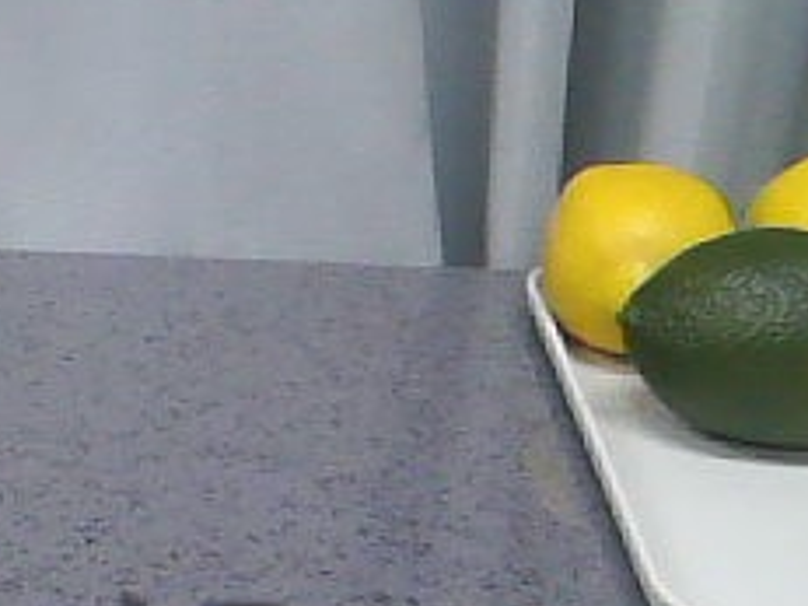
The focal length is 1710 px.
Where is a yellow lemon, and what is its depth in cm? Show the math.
Location: (631, 215)
Edges: (557, 313), (680, 169)
Size in the image = sqrt((680 - 557)**2 + (313 - 169)**2) = 189 px
Real size ~ 6.3 cm
Distance from the camera = focal length * real size / size in the image = 1710 * 6.3 / 189 = 57.0 cm
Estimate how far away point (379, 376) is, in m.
0.57
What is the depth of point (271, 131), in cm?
65.1
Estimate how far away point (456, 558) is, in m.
0.46
